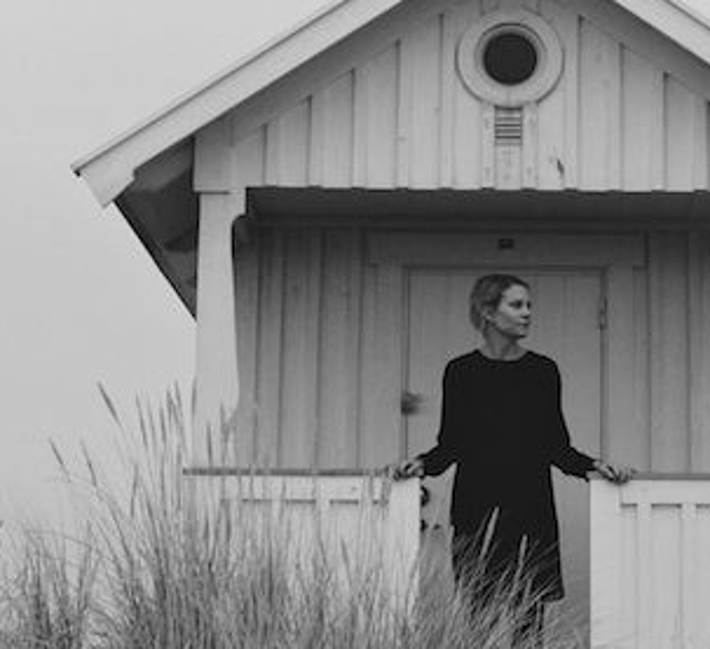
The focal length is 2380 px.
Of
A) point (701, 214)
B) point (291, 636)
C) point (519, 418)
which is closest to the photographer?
point (291, 636)

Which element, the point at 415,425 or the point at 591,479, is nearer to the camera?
the point at 591,479

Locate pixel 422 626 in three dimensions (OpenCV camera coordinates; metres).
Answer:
(0.29, 1.31, 10.42)

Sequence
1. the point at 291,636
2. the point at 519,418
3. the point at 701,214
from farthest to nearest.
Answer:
the point at 701,214 > the point at 519,418 > the point at 291,636

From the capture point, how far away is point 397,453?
581 inches

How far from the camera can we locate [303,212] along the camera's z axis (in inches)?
578

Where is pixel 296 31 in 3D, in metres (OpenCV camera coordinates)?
(-0.31, -1.58, 12.78)

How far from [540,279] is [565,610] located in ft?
7.06

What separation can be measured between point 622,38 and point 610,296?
2.06m

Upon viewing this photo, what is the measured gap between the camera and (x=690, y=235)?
14.8 meters

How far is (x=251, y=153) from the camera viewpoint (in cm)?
1314

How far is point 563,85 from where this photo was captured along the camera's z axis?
43.4ft

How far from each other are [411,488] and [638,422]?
276 cm

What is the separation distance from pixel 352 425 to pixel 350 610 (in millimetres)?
4596

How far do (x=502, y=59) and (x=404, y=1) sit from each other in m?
0.82

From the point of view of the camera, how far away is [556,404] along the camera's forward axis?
12433 mm

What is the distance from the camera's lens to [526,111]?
1319 centimetres

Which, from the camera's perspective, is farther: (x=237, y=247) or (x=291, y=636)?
(x=237, y=247)

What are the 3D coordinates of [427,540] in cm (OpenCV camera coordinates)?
(38, 113, 1265)

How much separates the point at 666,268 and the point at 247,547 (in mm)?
5165

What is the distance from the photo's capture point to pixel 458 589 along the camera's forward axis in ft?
35.7

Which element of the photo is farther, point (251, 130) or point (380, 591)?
point (251, 130)

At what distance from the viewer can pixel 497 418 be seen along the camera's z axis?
12341 mm
